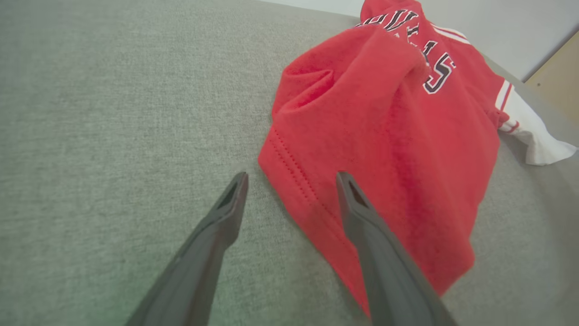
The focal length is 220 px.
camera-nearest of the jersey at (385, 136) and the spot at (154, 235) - The spot at (154, 235)
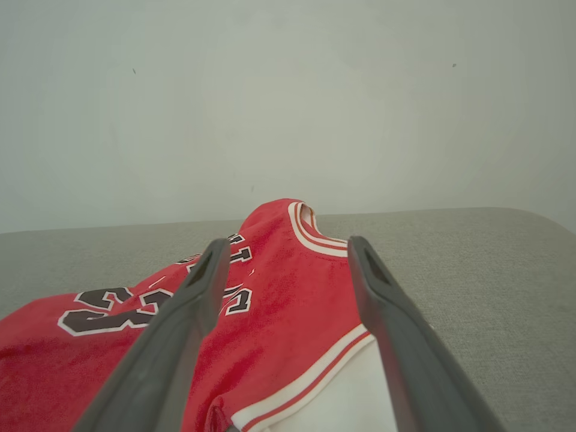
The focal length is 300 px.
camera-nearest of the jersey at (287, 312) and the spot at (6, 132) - The jersey at (287, 312)
